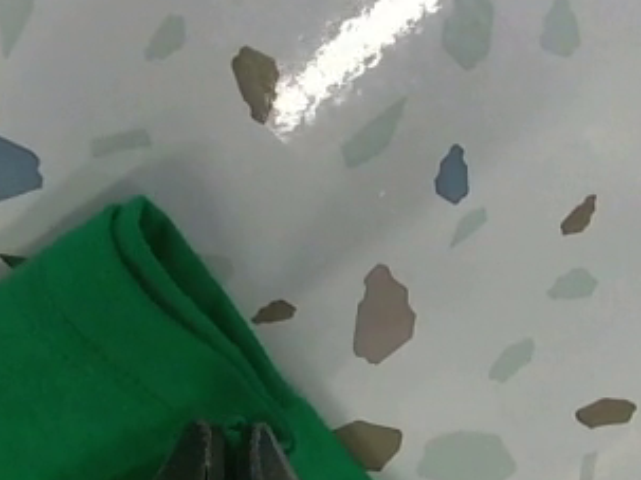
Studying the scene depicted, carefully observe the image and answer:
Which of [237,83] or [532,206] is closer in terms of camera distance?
[237,83]

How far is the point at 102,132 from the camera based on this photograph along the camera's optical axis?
0.144 metres

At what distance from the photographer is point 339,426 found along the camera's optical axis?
18.1 centimetres

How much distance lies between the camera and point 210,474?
11.1cm

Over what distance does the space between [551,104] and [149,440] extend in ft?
0.329

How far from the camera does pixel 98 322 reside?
15.3 cm

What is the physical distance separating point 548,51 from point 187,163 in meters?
0.066

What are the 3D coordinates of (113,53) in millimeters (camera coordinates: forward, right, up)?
(140, -35, 31)

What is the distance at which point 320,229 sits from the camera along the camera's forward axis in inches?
6.29

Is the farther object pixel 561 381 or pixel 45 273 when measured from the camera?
pixel 561 381

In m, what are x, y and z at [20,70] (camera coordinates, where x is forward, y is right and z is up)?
(0.138, -0.050, 0.028)

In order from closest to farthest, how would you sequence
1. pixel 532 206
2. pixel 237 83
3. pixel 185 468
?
pixel 185 468 < pixel 237 83 < pixel 532 206

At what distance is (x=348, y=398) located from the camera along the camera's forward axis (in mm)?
178

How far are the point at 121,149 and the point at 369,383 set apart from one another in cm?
7.2

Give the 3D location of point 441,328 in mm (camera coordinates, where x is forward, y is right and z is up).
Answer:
(174, 25, -19)

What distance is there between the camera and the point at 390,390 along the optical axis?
17.9cm

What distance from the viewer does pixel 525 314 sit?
0.176 m

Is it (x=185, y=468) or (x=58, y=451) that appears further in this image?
(x=58, y=451)

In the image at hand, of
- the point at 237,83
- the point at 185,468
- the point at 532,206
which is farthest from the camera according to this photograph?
the point at 532,206

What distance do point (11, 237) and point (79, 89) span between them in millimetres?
31

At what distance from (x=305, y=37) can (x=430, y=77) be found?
0.077 ft

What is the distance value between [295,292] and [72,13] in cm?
6.5

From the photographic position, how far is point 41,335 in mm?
153
